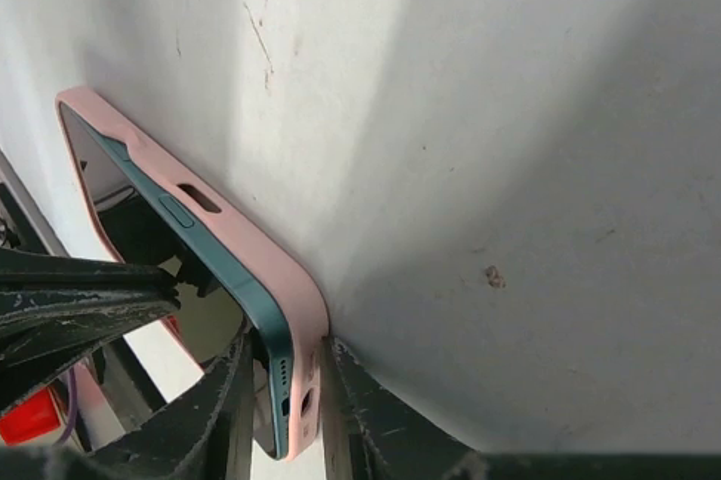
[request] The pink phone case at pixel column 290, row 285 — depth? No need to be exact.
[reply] 6 in.
